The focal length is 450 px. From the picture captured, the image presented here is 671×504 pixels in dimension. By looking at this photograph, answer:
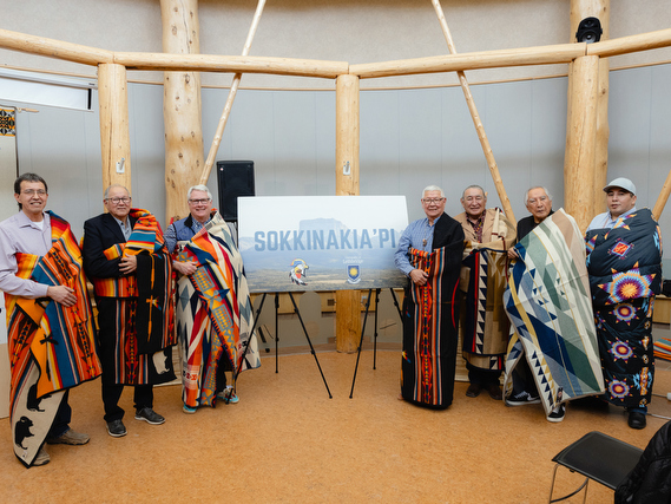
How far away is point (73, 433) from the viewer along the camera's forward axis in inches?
102

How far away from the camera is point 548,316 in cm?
284

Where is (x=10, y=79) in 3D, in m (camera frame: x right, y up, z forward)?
(-2.34, 1.24, 3.23)

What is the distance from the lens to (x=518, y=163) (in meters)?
5.30

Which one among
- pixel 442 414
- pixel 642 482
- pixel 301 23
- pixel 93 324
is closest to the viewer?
pixel 642 482

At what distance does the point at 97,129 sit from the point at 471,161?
418 cm

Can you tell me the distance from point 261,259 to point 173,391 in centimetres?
126

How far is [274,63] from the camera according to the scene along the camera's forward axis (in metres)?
3.74

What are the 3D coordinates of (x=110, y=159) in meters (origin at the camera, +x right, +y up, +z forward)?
(-1.73, 0.70, 3.45)

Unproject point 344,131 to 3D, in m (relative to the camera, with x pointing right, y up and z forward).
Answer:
(0.08, 1.09, 4.11)

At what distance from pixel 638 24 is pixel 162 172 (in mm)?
5418

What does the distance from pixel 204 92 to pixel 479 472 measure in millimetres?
4714

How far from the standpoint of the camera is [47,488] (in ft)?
7.09

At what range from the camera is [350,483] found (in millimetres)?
2204

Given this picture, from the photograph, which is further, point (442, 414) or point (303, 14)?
point (303, 14)

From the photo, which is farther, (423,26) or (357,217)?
(423,26)

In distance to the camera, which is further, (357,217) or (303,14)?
(303,14)

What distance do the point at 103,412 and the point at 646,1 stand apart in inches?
250

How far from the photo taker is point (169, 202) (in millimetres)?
4811

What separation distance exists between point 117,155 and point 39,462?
84.8 inches

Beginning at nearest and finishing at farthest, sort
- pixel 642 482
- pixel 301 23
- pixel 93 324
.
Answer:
pixel 642 482, pixel 93 324, pixel 301 23

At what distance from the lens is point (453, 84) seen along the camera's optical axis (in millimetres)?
5423

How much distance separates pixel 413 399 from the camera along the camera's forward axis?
3.05 metres
